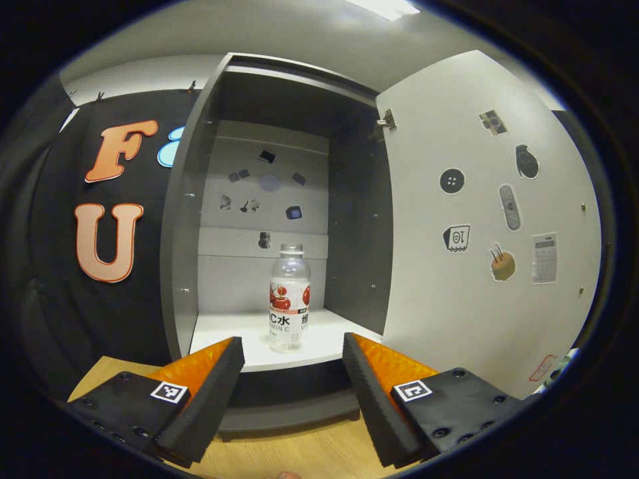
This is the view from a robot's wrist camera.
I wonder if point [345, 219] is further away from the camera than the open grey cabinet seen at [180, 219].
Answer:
yep
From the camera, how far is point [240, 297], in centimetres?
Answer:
approximately 50.5 cm
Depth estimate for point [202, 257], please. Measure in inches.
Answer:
approximately 18.3 in
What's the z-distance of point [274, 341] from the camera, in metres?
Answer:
approximately 0.301 m
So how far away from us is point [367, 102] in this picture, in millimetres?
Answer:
approximately 391 mm
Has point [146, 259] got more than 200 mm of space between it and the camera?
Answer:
yep
